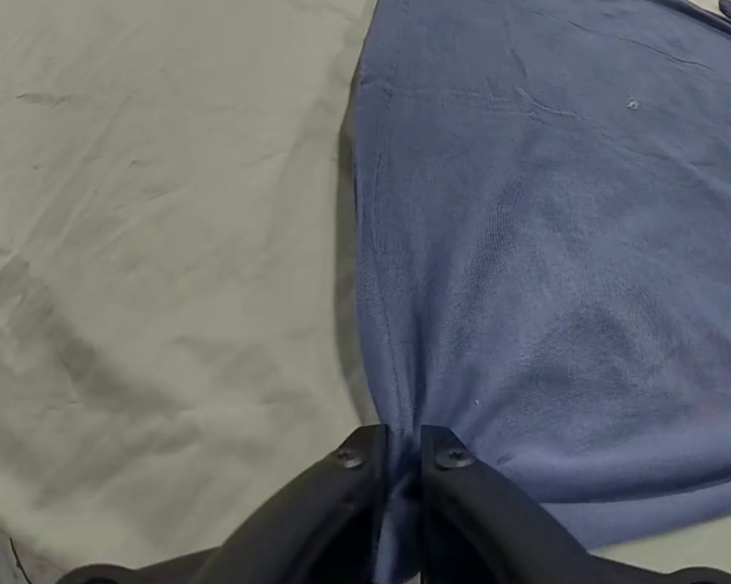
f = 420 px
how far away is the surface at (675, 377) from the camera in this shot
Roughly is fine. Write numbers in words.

one hundred forty-six millimetres

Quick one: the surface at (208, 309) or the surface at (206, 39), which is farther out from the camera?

the surface at (206, 39)

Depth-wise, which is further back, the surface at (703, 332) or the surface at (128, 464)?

the surface at (703, 332)

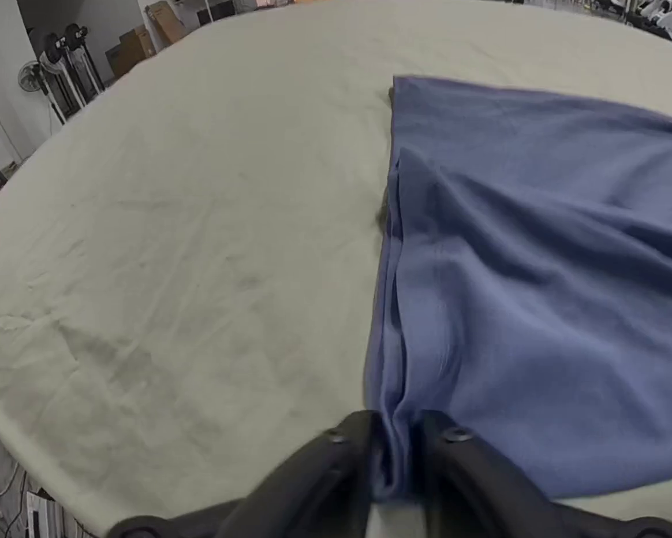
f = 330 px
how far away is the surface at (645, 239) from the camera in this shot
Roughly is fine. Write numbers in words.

one hundred forty-eight millimetres

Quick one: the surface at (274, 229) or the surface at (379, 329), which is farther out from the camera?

the surface at (274, 229)

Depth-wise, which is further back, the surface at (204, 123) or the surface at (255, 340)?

the surface at (204, 123)

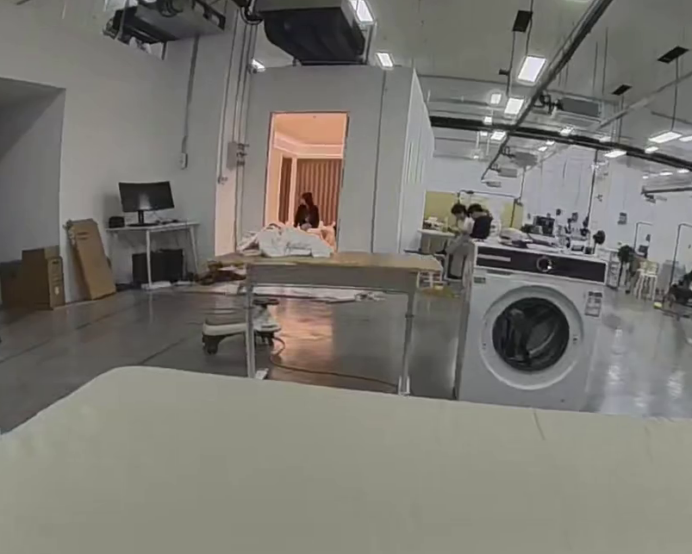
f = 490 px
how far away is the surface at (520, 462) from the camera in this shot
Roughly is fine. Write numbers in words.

seven hundred twelve millimetres

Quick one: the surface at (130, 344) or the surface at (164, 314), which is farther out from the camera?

the surface at (164, 314)

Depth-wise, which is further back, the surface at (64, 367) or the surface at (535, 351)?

the surface at (64, 367)

